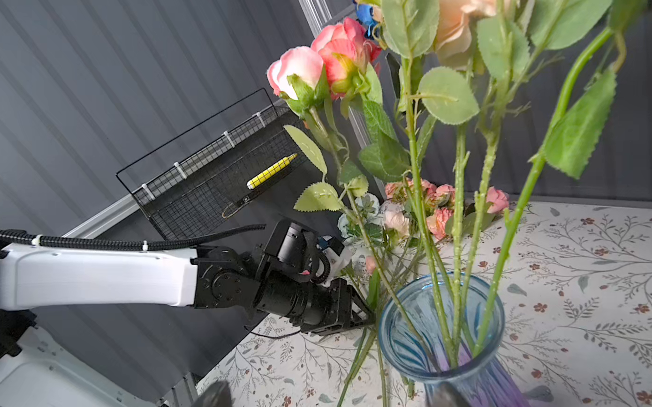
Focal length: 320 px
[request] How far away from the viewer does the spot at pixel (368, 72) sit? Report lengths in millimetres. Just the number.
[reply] 316
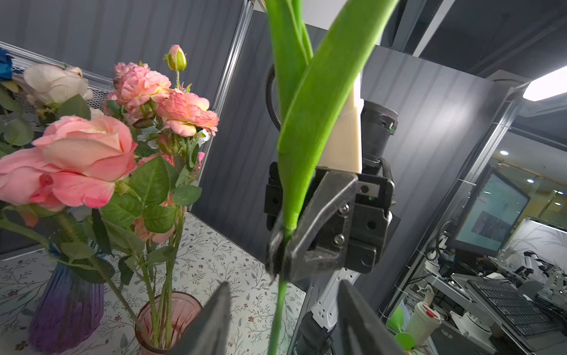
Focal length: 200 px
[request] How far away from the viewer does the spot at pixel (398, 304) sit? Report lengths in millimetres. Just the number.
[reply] 763
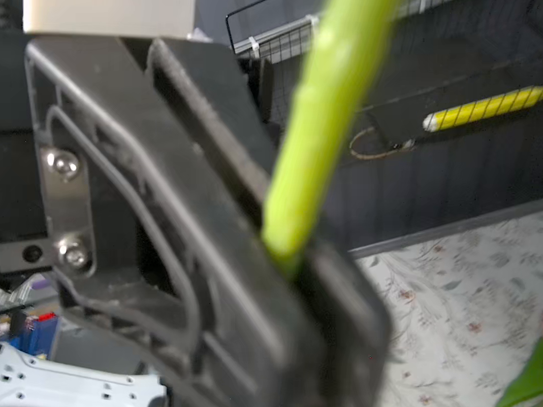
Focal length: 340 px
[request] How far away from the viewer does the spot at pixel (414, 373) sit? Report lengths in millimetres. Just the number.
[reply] 512
